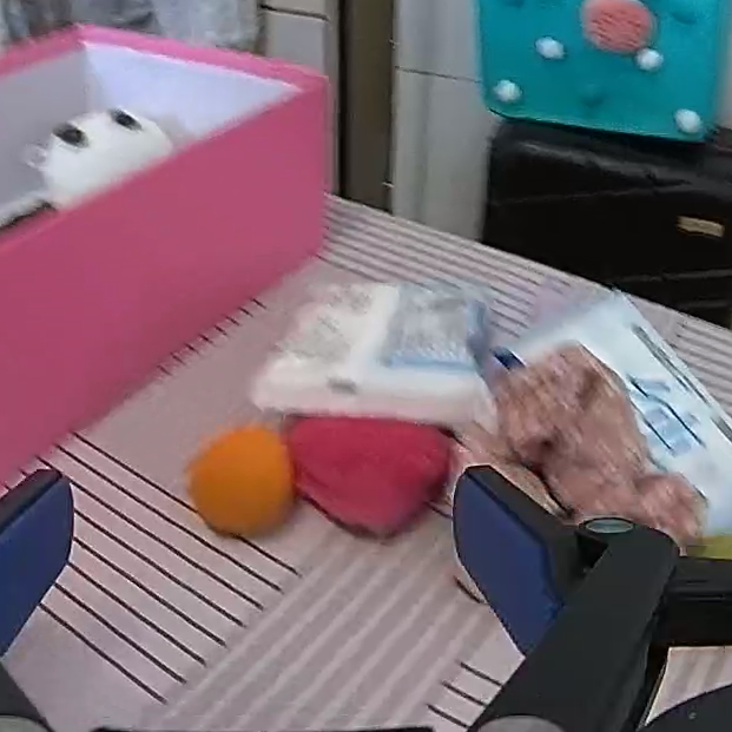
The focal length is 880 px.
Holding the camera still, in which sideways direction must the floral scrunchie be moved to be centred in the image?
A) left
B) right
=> A) left
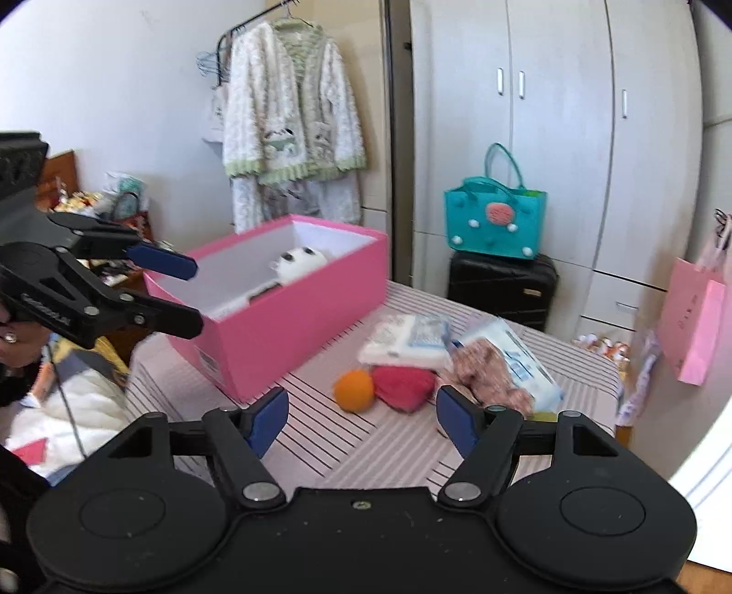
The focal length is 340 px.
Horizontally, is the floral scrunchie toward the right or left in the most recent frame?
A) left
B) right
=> B) right
